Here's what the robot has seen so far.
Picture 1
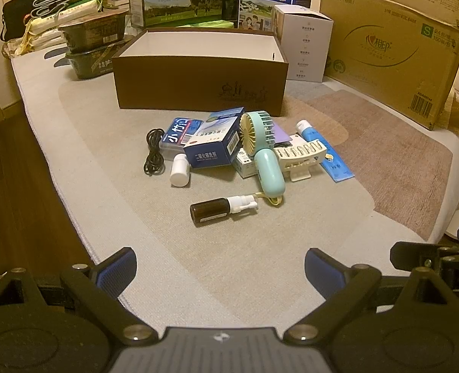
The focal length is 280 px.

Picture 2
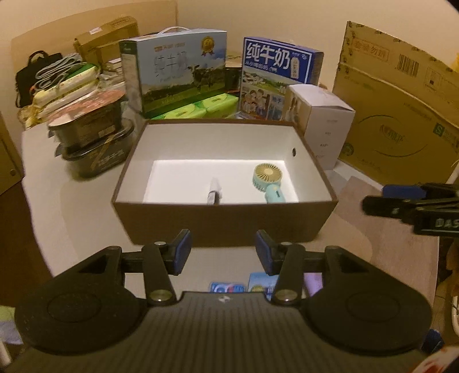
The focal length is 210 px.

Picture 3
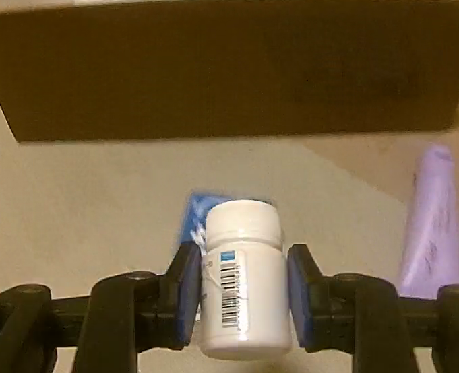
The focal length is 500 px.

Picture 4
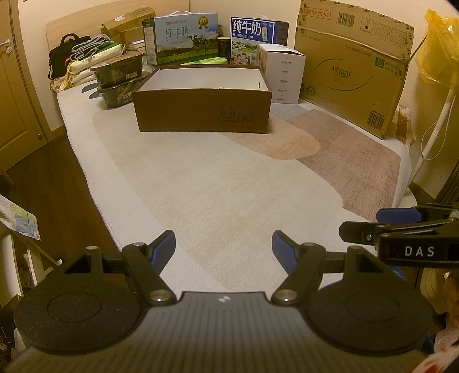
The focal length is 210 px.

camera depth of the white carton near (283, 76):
23.8 in
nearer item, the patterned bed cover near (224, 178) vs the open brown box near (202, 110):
the patterned bed cover
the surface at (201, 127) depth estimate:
20.6 in
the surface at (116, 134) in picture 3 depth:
14.1 in
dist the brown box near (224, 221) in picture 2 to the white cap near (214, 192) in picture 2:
5.0 in
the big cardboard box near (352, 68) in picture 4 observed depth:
19.9 in
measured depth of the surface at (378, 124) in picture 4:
21.0 in
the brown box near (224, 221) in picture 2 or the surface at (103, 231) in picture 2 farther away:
the surface at (103, 231) in picture 2
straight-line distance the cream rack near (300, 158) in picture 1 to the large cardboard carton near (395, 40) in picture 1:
17.7 in
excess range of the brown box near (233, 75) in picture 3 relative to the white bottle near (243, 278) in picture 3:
7.2 in
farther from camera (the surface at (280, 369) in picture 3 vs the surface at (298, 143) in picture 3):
the surface at (298, 143) in picture 3
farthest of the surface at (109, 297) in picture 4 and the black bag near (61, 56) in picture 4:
the black bag near (61, 56) in picture 4
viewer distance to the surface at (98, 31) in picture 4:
43.8 in
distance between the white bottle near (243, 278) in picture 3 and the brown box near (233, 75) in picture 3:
8.1 in
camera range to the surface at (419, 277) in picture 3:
10.8 in
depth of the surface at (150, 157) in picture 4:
18.1 in
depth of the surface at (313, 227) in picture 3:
12.3 in
